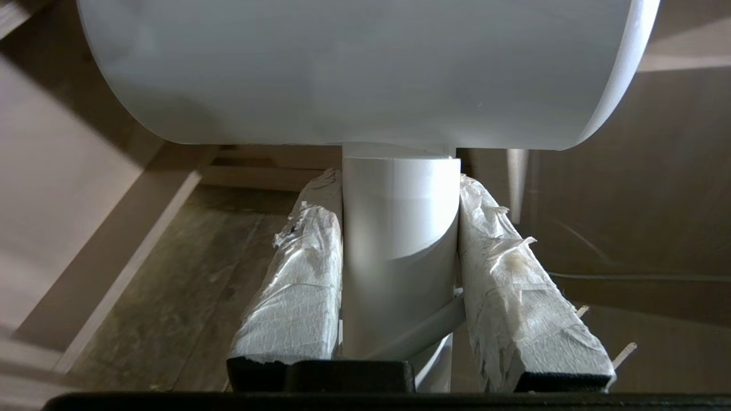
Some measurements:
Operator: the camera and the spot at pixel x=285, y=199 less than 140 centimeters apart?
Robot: yes
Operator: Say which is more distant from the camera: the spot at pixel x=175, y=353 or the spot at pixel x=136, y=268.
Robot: the spot at pixel x=136, y=268
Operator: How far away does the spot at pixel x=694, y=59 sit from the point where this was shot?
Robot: about 45.6 centimeters
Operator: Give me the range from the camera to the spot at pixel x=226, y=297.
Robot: about 56.8 centimeters
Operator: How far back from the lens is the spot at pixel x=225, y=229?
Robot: about 65.0 centimeters
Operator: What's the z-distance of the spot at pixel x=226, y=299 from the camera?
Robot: about 56.7 centimeters
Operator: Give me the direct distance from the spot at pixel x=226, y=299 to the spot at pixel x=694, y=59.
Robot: about 71.8 centimeters
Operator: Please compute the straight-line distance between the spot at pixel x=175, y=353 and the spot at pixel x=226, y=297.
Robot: about 10.2 centimeters
